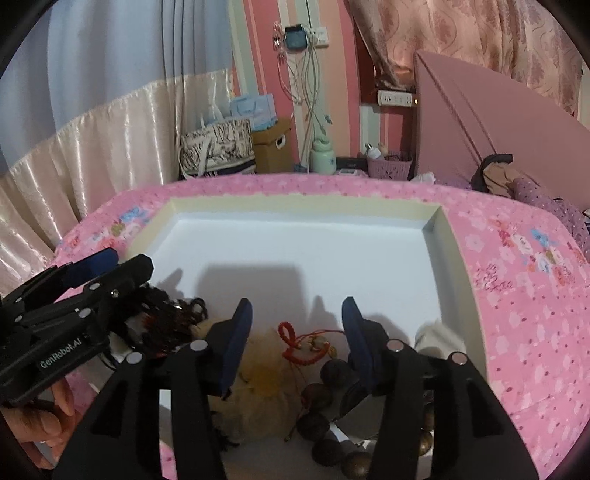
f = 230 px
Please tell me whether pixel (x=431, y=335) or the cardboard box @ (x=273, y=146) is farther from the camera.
the cardboard box @ (x=273, y=146)
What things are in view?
A black gripper, part of a hand, a white tray, dark round beads, a red cord, a pink cloth, curtains, a patterned bag, a brown box, a pale green bottle and cables.
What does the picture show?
A hand-held gripper reaches over a white tray of beads and other small items on a pink patterned cloth, with curtains and a striped wall behind.
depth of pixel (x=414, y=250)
194 mm
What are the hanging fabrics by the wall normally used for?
Covering windows or giving privacy
